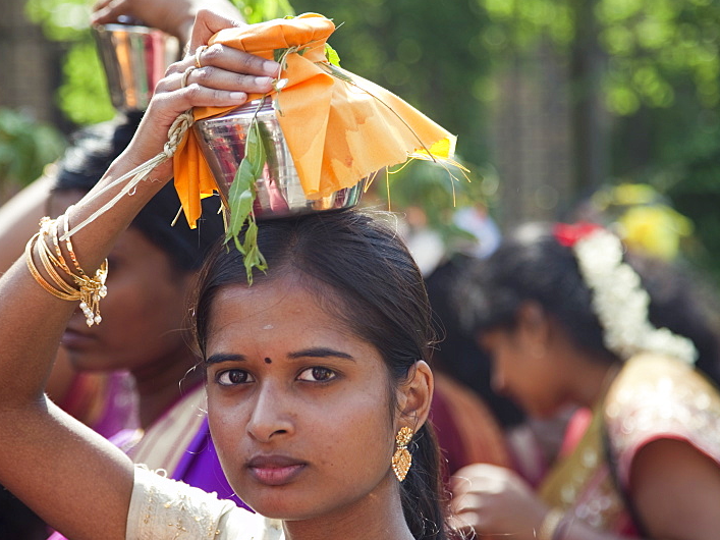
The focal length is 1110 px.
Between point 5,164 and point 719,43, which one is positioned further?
point 719,43

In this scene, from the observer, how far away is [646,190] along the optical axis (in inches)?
373

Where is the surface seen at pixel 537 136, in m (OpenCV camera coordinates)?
(1.85, -1.40, 11.70)

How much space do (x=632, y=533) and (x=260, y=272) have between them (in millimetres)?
1977

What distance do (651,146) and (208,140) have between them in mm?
11219

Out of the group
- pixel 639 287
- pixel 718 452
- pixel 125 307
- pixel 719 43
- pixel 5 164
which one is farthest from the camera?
pixel 719 43

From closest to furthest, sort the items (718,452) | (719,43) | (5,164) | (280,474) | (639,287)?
(280,474) → (718,452) → (639,287) → (5,164) → (719,43)

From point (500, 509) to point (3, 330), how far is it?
1961 millimetres

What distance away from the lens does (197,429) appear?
7.42 feet

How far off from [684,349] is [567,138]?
26.9 feet

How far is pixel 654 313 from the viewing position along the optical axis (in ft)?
12.3

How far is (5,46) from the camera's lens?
10414 mm

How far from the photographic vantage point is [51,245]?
1778 mm

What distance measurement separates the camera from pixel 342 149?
5.30 ft

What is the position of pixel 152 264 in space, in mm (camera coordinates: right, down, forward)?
(-447, -12, 2387)

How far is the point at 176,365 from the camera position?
2449mm

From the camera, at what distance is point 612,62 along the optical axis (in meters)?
10.7

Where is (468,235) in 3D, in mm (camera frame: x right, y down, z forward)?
(416, -130, 4259)

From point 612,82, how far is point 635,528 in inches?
310

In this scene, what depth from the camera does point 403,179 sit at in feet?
13.8

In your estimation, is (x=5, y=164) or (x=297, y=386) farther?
(x=5, y=164)

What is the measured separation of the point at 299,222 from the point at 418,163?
246 centimetres

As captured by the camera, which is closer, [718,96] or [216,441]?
[216,441]
